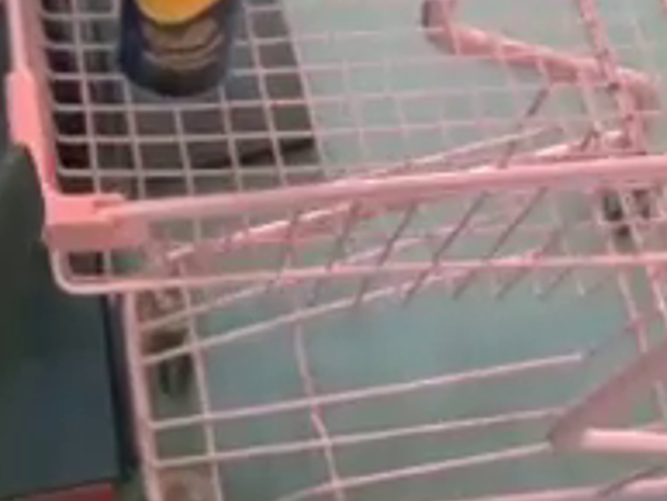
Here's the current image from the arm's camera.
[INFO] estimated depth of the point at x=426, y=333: 1214 mm
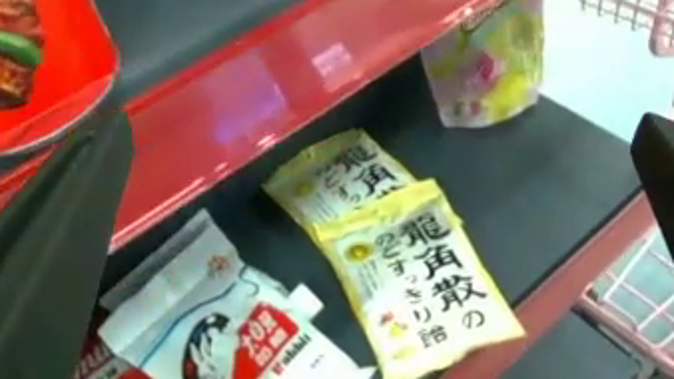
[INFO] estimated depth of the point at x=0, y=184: 207 mm
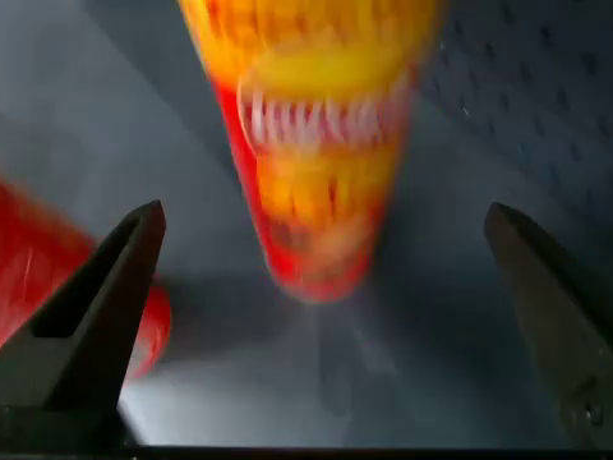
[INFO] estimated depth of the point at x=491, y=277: 246 mm
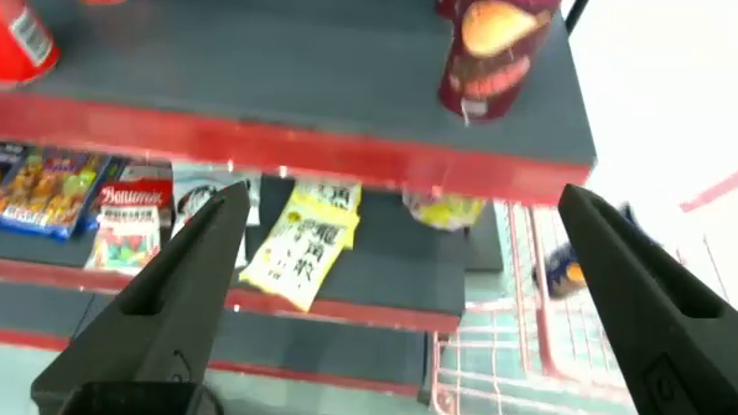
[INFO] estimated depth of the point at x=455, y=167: 327 mm
